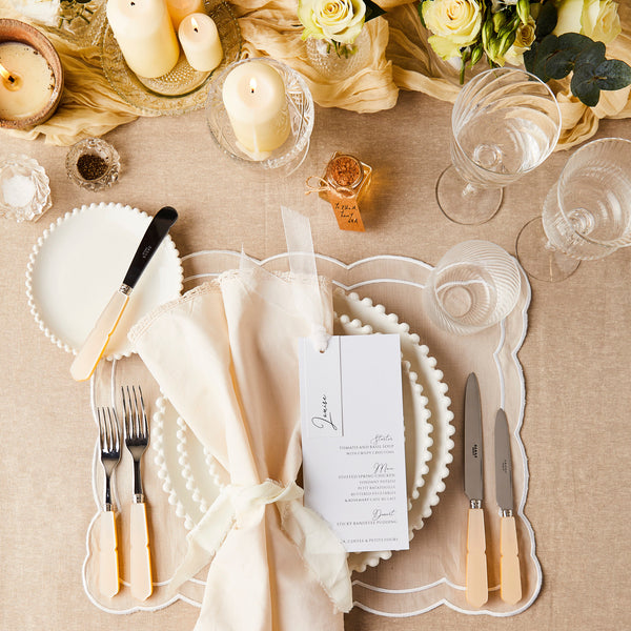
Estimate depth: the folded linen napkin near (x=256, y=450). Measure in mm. About 818 millimetres from the camera.
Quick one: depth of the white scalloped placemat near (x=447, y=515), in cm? Depth: 87.0 centimetres.
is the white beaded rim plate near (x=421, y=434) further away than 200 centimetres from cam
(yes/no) no
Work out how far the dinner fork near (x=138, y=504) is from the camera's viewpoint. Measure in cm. Somewhere near 87.9 centimetres.
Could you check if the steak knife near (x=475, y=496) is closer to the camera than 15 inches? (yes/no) no
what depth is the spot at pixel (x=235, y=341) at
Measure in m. It's about 0.828 metres away.
